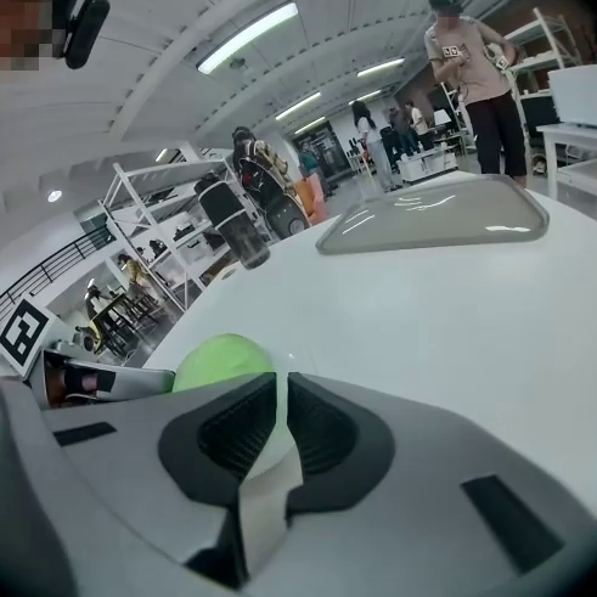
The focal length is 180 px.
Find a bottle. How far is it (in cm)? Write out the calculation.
Position in the image: (224, 208)
Opposite edges: (217, 230), (245, 211)
Size in the image = sqrt((245 - 217)**2 + (230 - 211)**2) = 34 px
Real size ~ 7.9 cm
Depth = focal length * real size / size in the image = 180 * 7.9 / 34 = 41.8 cm
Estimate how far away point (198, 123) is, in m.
2.82
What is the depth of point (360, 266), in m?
0.24
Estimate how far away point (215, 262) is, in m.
2.31
